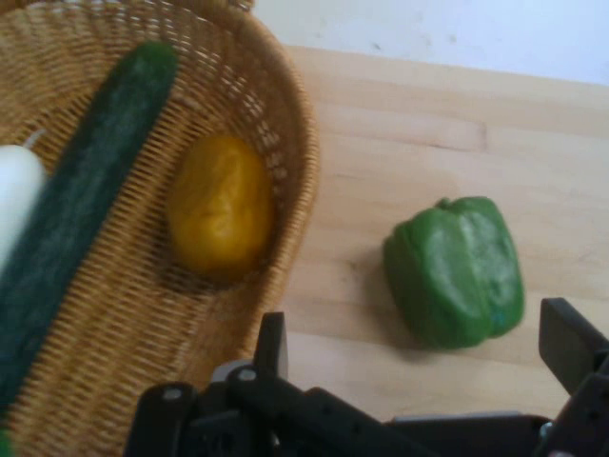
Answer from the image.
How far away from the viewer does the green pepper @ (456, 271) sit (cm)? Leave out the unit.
31.8
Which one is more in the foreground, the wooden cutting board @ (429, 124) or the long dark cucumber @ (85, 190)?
long dark cucumber
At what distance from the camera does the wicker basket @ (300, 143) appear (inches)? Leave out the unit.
12.9
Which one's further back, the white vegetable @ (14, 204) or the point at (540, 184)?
point at (540, 184)
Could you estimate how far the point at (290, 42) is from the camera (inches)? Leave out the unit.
17.9
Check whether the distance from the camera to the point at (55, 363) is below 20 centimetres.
No.
